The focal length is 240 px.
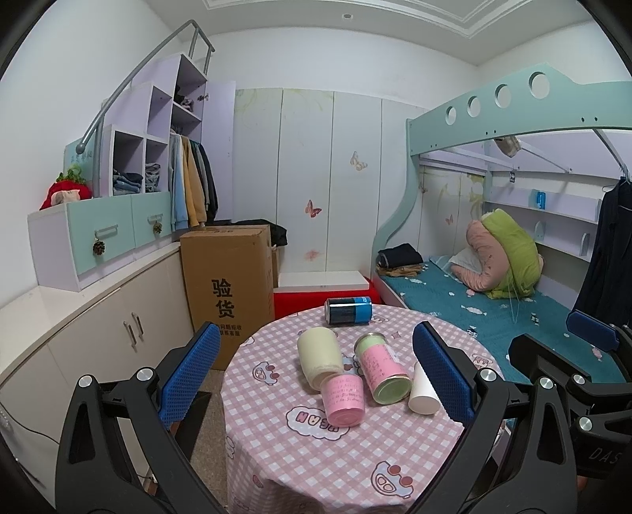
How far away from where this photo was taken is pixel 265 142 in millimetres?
1664

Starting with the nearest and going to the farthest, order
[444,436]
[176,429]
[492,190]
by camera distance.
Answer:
[444,436] < [176,429] < [492,190]

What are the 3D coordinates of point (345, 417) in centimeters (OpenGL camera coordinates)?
(4.1, -22.8, -28.3)

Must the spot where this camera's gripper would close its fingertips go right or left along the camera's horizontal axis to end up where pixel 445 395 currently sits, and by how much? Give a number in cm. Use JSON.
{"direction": "right", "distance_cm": 5.1}

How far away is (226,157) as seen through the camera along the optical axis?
1.597m

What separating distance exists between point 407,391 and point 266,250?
1048 millimetres

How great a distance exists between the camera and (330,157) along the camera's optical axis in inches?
68.53

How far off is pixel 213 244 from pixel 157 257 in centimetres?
28.8

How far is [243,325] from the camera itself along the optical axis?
122.7cm

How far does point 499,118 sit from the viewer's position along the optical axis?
0.737 metres

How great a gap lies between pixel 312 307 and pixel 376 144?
4.363 ft

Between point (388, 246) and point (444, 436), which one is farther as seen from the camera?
point (388, 246)

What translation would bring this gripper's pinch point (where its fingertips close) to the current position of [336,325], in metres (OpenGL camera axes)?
(0.050, -0.144, -0.464)

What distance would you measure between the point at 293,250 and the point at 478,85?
256.8cm

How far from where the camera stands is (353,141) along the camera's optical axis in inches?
67.86

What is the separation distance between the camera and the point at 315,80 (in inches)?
61.81

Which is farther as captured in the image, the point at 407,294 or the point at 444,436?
the point at 407,294

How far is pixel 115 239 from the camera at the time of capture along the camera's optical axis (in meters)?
0.706

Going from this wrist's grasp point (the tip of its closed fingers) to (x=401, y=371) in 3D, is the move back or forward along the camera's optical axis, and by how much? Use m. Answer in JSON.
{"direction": "forward", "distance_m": 0.200}

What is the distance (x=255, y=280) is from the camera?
117.1 centimetres

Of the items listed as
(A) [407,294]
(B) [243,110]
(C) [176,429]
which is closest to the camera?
(C) [176,429]

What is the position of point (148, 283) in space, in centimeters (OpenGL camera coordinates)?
(-69.4, -11.9, -82.0)

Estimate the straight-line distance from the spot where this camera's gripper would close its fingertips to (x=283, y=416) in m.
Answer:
0.289

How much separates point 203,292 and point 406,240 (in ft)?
5.219

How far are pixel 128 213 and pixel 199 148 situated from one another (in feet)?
2.704

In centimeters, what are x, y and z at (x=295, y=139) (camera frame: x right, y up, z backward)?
(-16.2, 86.6, -168.2)
